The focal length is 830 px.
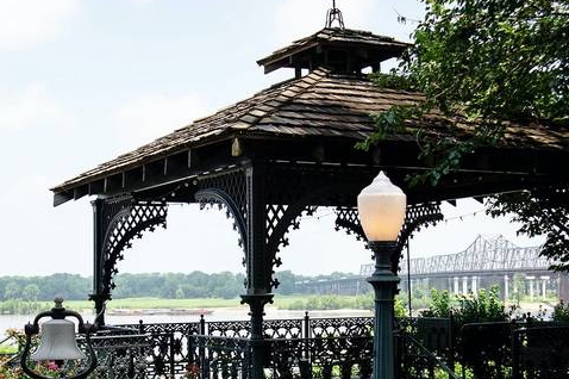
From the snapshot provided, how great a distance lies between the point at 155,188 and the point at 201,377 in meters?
3.89

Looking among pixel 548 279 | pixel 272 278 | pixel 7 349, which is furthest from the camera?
pixel 548 279

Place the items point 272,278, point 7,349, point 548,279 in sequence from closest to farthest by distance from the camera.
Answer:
point 272,278 → point 7,349 → point 548,279

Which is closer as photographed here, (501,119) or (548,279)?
(501,119)

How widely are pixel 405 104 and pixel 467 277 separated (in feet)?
68.1

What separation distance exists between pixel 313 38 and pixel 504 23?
13.2 ft

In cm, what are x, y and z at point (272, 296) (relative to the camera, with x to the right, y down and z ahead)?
(-15, 131, 1008)

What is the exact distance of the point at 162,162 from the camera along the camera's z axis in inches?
479

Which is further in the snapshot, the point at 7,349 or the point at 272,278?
the point at 7,349

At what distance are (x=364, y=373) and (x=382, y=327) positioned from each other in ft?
13.7

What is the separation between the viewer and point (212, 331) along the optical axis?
15.1 metres

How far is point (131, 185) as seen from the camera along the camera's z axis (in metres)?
13.3

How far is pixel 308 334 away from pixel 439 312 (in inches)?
203

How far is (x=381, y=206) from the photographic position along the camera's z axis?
22.0 ft

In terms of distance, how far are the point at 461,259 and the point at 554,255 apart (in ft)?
89.7

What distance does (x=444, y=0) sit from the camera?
11.1 metres

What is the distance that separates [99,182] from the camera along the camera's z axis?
14.2m

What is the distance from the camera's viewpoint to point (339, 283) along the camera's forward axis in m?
27.1

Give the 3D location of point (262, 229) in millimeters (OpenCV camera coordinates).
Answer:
(-270, 491, 10129)

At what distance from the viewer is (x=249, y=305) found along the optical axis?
33.1ft

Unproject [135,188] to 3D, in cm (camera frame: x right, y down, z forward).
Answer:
(-237, 0, 1315)

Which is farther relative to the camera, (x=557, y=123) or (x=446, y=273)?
(x=446, y=273)

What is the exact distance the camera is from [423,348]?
9.45 meters
